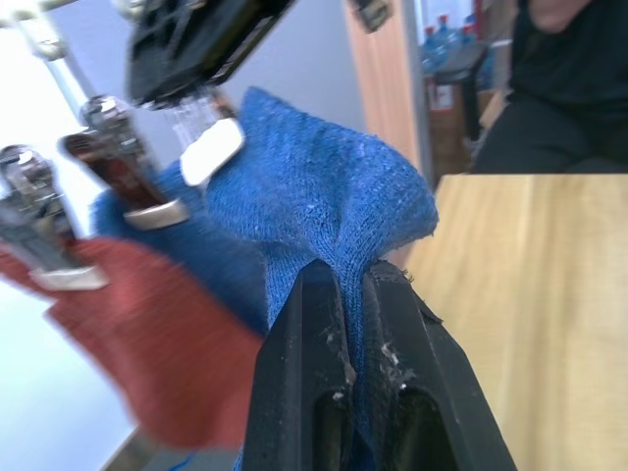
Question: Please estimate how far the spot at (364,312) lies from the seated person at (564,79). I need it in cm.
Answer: 109.8 centimeters or so.

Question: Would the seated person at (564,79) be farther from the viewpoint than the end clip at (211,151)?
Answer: Yes.

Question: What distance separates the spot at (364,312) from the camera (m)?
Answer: Close to 0.076 meters.

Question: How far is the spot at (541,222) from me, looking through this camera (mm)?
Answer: The depth is 358 millimeters.

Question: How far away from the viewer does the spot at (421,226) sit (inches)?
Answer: 3.6 inches.

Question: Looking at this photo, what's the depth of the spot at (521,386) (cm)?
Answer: It's about 25.1 centimeters away.

